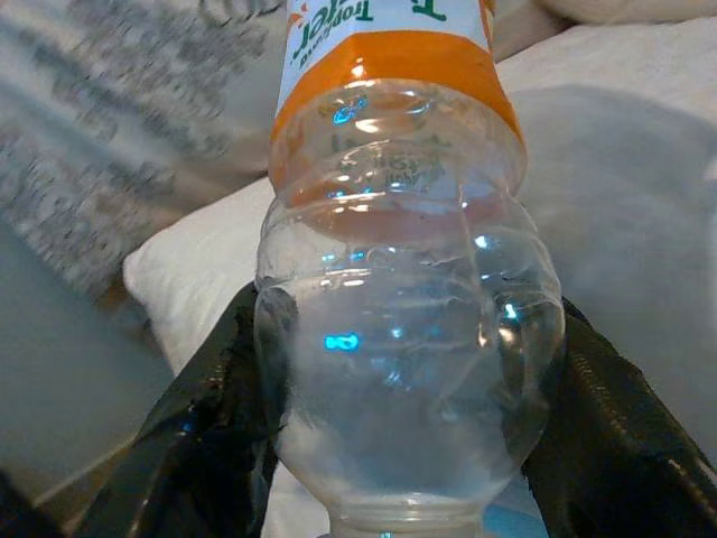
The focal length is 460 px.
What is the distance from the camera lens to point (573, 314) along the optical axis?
0.081 metres

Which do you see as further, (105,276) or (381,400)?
(105,276)

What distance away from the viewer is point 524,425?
2.86 inches

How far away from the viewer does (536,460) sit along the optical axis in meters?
0.077

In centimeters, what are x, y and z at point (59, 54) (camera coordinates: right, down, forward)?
(-45.3, -32.4, 69.6)

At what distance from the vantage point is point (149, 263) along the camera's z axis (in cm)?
69.6

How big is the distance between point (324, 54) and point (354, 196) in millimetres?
32

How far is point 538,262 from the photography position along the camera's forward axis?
0.075 meters

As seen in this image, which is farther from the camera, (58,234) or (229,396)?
(58,234)

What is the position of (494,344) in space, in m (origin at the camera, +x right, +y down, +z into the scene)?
(0.021, 0.012, 0.069)

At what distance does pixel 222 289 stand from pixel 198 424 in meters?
0.488

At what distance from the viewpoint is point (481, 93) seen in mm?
85

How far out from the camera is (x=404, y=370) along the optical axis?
0.068 meters

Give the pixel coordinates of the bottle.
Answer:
(409, 314)

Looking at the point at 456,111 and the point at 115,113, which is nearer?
the point at 456,111

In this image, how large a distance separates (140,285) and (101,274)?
131 mm

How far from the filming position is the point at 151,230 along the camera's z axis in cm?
78.4

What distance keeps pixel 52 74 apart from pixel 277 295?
82.1 cm
